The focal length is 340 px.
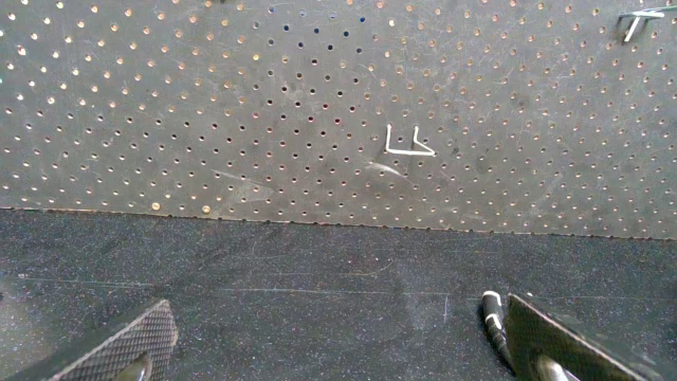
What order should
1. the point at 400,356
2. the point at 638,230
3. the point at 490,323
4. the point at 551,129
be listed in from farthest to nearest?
the point at 638,230 → the point at 551,129 → the point at 490,323 → the point at 400,356

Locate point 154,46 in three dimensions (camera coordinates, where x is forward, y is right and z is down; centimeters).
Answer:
(29.1, -15.1, -12.4)

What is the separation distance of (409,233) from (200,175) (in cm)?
23.2

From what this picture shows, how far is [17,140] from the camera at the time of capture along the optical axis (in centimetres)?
32.0

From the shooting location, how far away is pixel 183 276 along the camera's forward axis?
298 millimetres

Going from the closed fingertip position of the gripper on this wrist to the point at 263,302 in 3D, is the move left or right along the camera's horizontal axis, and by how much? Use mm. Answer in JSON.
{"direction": "left", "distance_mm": 56}

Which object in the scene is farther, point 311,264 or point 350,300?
point 311,264

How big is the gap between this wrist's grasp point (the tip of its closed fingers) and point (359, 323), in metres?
0.192

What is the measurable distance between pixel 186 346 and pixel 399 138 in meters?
0.256

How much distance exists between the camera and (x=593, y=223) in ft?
1.325

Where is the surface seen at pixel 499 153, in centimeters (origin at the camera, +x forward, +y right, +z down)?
(35.6, 17.5, -3.9)

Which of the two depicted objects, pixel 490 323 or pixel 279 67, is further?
pixel 279 67

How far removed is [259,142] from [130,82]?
0.405ft

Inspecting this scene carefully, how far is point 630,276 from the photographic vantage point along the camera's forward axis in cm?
35.5

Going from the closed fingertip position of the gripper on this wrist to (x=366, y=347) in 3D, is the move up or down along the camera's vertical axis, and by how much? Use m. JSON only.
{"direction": "down", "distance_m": 0.081}

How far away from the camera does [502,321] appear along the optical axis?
0.283 meters

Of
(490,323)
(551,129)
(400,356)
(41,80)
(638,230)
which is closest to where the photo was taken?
(400,356)

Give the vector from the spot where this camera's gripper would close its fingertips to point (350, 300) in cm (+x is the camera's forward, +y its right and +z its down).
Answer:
(19.7, 1.6, 5.7)

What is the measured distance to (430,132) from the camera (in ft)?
1.117

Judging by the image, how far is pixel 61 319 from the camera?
0.251 m

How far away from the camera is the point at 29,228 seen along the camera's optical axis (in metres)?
0.330

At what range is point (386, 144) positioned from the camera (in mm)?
340

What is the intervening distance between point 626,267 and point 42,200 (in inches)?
24.49

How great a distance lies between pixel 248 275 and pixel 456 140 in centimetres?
24.1

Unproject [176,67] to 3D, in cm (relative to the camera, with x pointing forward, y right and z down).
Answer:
(29.9, -13.6, -10.9)

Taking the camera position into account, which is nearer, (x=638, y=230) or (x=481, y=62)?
(x=481, y=62)

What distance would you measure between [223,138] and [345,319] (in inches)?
7.88
